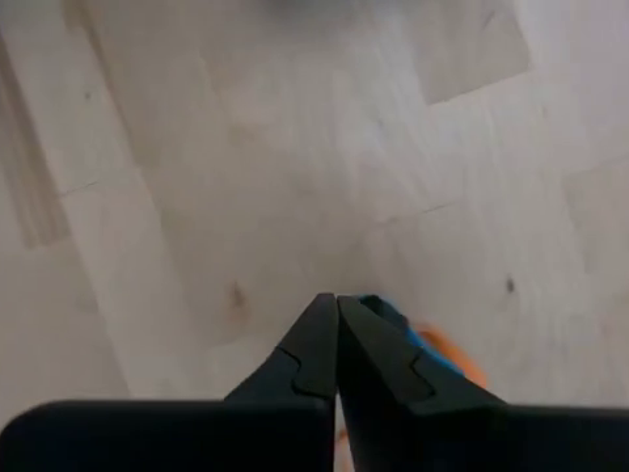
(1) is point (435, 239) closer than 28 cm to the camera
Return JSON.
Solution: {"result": true}
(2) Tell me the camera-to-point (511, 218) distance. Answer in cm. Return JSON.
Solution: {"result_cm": 20.0}
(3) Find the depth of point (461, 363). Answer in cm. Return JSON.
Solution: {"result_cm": 20.5}
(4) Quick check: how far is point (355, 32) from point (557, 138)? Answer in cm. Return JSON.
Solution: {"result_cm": 10.4}
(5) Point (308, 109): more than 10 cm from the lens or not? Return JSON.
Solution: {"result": true}
